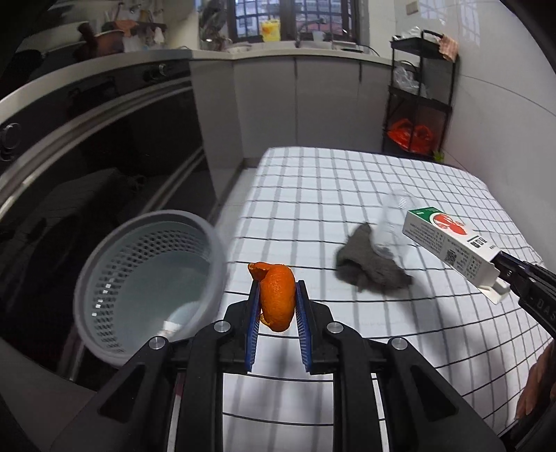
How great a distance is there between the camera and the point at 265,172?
18.14 inches

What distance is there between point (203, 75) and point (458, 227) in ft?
3.097

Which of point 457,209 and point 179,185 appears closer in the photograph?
point 457,209

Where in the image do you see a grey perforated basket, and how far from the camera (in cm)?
(146, 277), 38.2 cm

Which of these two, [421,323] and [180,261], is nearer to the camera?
[421,323]

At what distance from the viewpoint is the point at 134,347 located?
289 millimetres

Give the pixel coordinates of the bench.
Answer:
[347, 195]

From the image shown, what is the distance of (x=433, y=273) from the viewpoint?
0.243 m

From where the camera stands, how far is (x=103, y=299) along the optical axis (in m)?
0.272

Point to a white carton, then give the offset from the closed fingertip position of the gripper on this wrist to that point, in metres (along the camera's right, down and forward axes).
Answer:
[455,250], offset (0.143, -0.021, -0.004)

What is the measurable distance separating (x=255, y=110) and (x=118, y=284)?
1.158 metres

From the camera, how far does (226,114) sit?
3.160 feet

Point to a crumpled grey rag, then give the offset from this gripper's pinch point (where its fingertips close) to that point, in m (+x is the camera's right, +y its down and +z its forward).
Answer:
(371, 264), offset (0.108, 0.001, 0.096)

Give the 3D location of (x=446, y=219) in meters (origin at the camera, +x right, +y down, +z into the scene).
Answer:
(0.161, -0.013, 0.156)

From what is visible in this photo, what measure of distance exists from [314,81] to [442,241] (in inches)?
45.98

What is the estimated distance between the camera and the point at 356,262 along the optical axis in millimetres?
228

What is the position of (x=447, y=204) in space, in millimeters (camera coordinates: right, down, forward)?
(374, -62, 359)

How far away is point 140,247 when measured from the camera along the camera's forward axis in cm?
35.1

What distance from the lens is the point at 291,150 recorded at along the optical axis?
532 millimetres

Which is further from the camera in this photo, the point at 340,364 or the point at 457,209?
the point at 457,209

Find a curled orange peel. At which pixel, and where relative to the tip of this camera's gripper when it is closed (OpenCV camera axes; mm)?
[276, 299], offset (-1, -1, -27)

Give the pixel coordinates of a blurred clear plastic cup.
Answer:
(392,222)

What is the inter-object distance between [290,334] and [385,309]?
115mm
